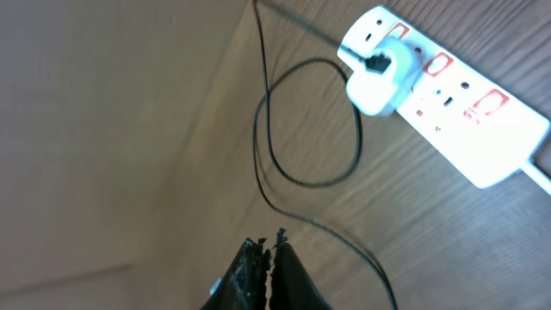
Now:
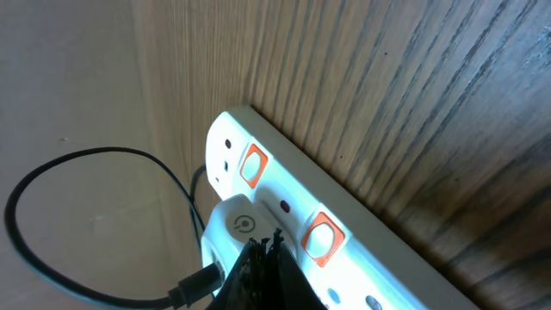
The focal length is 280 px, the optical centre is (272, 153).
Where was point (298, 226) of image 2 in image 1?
[424, 59]
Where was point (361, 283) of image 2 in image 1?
[461, 76]
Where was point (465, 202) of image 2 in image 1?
[521, 44]
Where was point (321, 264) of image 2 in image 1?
[435, 75]
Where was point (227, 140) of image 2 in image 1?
[379, 19]
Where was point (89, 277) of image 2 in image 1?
[112, 157]
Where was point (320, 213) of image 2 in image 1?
[441, 52]
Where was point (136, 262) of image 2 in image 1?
[151, 162]
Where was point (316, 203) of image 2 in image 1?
[439, 48]
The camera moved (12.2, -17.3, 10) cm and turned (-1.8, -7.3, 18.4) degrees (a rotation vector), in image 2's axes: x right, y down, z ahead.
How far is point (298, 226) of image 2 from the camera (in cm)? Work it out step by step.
In image 1: (424, 59)
Lens distortion: small
Without the rotation = (424, 59) rotated by (1.8, 7.3, -18.4) degrees = (432, -12)
Parallax in y = -12 - 226 = -238 px
Pixels from centre = -12 - 153 = -165 px
Depth = (focal length × move down - pixels from centre × move ahead) / parallax = (280 × (-17.3) - (-165) × 10) / (-238) = (-4844 - (-1650)) / (-238) = -3194 / (-238) = 13.4 cm
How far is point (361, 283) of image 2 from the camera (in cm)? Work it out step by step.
In image 1: (461, 76)
Lens distortion: small
Without the rotation = (461, 76) rotated by (1.8, 7.3, -18.4) degrees = (480, -10)
Parallax in y = -10 - 283 = -293 px
Pixels from centre = -10 - 153 = -163 px
Depth = (focal length × move down - pixels from centre × move ahead) / parallax = (280 × (-17.3) - (-163) × 10) / (-293) = (-4844 - (-1630)) / (-293) = -3214 / (-293) = 11.0 cm
